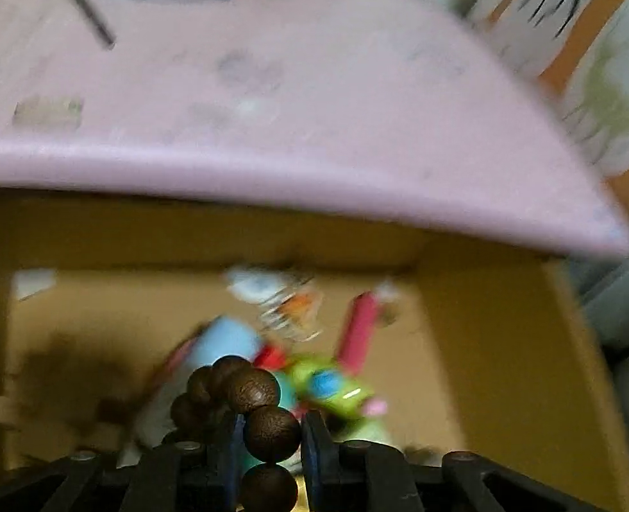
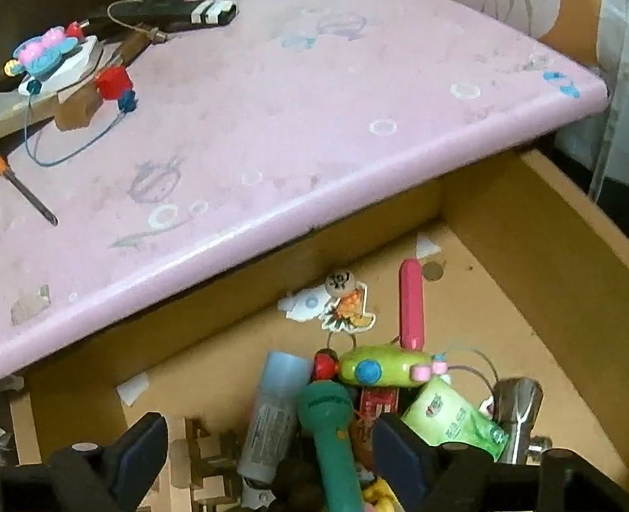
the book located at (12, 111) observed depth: 31 cm
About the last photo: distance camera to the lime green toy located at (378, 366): 30 cm
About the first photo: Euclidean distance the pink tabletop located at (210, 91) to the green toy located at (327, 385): 18 cm
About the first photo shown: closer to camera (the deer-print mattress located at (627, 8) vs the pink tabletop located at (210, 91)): The pink tabletop
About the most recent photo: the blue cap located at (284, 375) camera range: 32 cm
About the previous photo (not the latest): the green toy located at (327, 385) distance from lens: 27 cm
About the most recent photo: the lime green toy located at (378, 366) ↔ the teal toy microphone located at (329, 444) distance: 6 cm
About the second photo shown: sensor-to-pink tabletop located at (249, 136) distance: 26 cm
